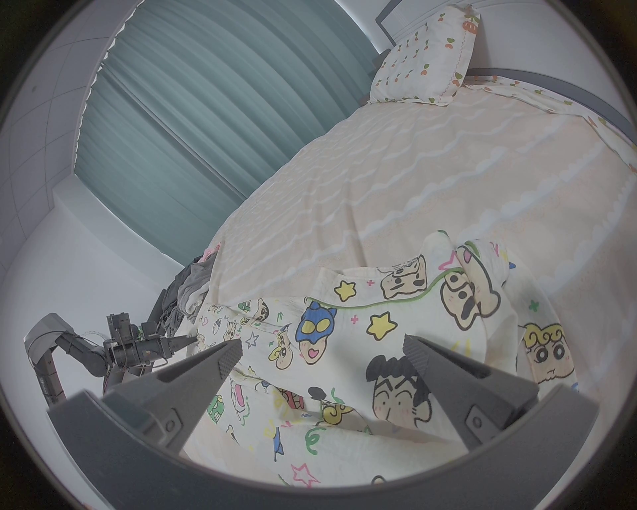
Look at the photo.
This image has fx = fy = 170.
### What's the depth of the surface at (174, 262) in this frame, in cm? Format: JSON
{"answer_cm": 206}

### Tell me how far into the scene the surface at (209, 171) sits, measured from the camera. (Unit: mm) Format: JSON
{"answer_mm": 1339}

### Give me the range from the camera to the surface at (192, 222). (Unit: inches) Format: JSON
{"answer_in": 68}

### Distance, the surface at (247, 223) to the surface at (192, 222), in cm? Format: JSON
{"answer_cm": 155}

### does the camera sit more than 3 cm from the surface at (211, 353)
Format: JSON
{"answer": true}

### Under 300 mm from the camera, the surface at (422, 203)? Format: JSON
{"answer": true}

